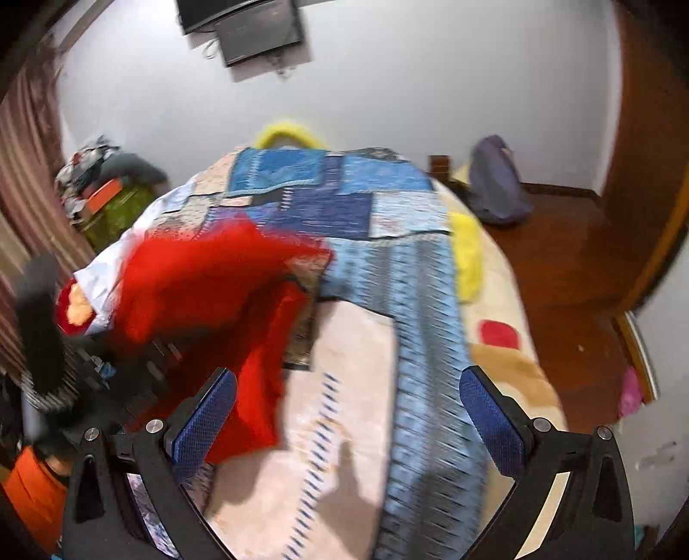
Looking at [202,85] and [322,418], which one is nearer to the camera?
[322,418]

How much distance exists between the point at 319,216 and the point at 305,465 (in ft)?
1.266

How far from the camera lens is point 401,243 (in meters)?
0.380

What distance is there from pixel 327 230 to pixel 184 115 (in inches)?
57.27

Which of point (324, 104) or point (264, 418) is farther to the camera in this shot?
point (324, 104)

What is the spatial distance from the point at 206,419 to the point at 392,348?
0.201 meters

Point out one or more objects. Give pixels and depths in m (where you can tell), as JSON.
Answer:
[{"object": "blue bag", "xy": [495, 185], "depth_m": 1.119}, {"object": "red garment", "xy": [207, 276]}, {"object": "wall-mounted screen", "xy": [255, 30]}]

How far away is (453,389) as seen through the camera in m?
0.219

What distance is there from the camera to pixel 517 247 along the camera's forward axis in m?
1.094

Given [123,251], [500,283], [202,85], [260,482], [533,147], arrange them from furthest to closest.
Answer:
[533,147] → [202,85] → [123,251] → [500,283] → [260,482]

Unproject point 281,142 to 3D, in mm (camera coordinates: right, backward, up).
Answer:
(-358, -1260, 809)

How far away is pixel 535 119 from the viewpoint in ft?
3.265

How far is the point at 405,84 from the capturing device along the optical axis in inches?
39.51

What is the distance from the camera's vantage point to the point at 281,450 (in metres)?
0.222

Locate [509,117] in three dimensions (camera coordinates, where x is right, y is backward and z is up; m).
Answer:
(0.902, -1.030, 0.960)

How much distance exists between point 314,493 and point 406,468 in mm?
88

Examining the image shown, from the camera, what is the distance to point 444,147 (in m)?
1.254

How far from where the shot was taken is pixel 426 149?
50.42 inches
